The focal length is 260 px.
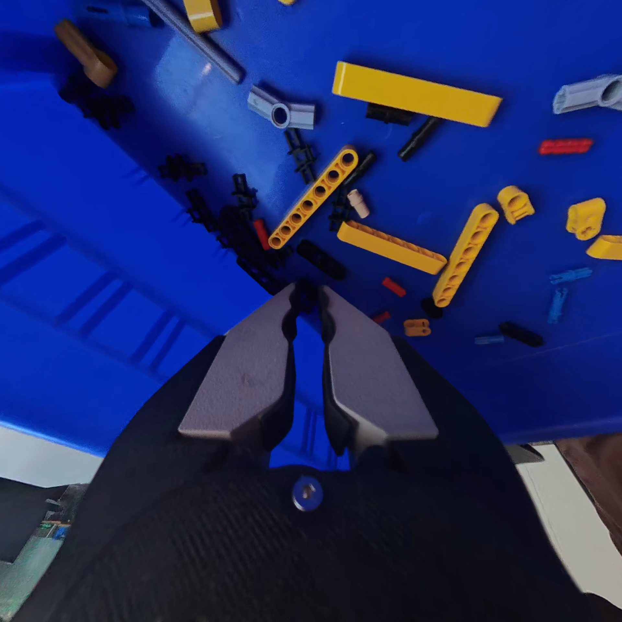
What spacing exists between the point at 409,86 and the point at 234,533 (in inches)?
4.97

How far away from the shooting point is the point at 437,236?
125 mm

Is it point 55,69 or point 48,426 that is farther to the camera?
point 55,69

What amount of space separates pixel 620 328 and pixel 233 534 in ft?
0.73

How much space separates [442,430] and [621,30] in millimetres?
126

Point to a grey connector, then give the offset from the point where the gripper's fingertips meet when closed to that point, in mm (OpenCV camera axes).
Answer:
[281, 111], offset (-11, -60, -55)

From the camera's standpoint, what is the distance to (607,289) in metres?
0.14

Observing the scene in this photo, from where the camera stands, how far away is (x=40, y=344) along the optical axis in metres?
0.07

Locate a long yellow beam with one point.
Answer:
(415, 94)

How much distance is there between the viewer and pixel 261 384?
0.251 ft

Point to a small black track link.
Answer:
[304, 298]

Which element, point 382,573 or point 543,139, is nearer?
point 382,573

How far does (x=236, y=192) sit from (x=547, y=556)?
141 mm

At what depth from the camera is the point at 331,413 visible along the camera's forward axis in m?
0.07

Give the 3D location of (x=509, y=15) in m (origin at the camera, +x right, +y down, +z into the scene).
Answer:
(0.058, -0.086, 0.076)

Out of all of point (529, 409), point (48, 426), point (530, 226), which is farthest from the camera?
point (529, 409)

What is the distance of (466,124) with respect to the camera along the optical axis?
0.10m

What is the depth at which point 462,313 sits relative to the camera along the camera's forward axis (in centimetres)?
15.9

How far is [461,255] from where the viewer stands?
0.403 ft

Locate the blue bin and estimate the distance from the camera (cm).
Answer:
(471,40), 8.0 cm

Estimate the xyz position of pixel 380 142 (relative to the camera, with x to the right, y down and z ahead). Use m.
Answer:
(0.027, -0.066, 0.102)
